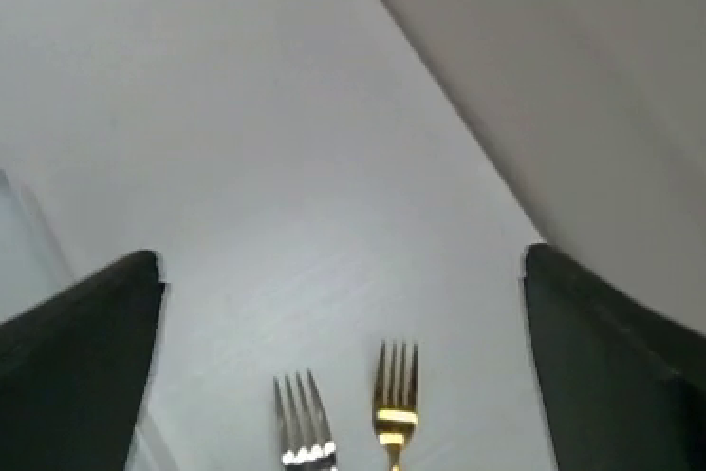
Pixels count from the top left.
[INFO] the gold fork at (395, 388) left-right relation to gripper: right
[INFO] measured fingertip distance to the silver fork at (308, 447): 28.3 centimetres
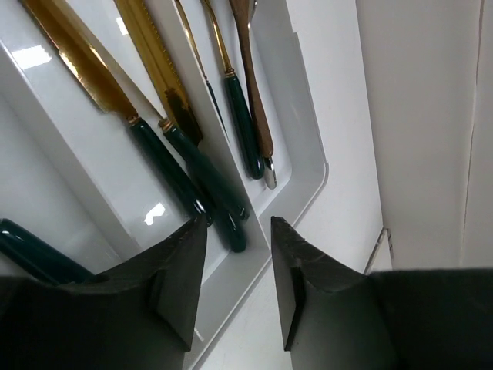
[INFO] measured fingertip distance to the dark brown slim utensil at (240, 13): 13.8 centimetres
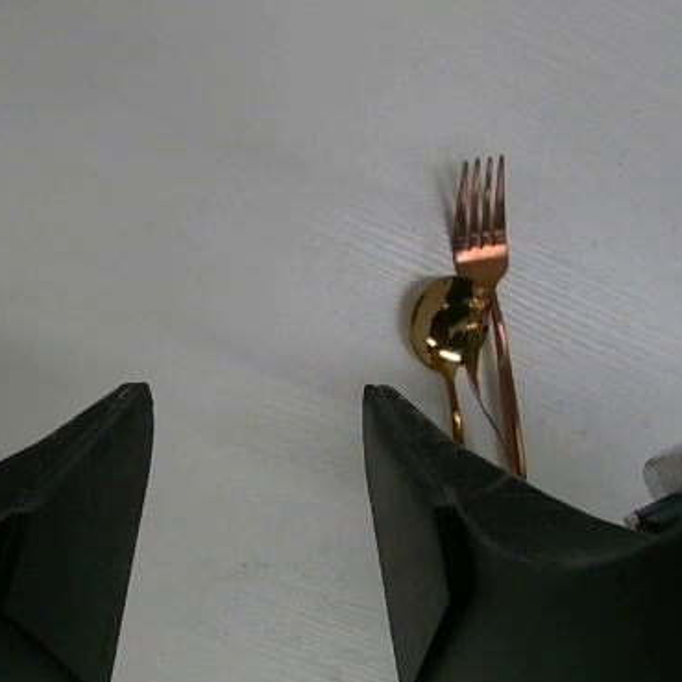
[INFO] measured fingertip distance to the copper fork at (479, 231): 22.7 centimetres
